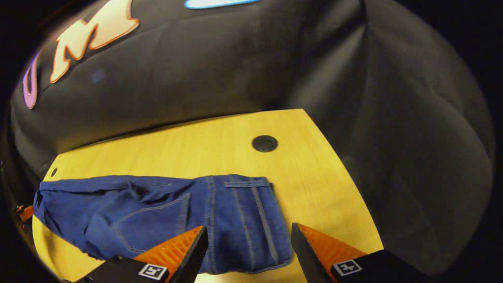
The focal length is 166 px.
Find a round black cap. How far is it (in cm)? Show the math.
Position in the image: (264, 143)
Endpoints: (251, 143), (278, 143)
Span in the image = 278 − 251 = 27 px
Actual span ≈ 5.3 cm
Distance = focal length × actual span ÷ span in the image = 166 × 5.3 ÷ 27 = 32.6 cm
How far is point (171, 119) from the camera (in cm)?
41.1
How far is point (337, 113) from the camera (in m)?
0.433
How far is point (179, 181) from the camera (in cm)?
26.8
